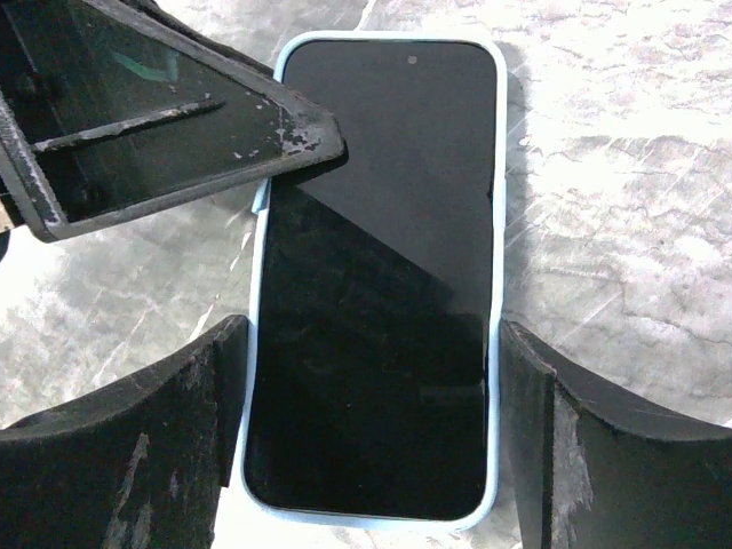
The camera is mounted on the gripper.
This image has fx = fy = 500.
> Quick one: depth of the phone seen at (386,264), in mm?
147
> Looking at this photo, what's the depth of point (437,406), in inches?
5.6
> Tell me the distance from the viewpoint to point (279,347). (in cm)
15.0
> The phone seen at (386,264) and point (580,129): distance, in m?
0.073
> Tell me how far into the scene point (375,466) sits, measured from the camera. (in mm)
144
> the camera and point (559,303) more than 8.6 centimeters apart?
yes
